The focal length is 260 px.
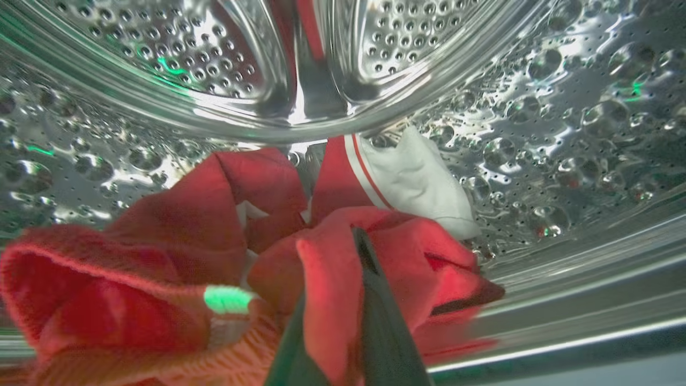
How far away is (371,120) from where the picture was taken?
0.922 feet

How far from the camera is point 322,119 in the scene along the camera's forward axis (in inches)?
11.36

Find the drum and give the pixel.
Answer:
[563, 134]

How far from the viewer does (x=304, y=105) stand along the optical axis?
27.8cm
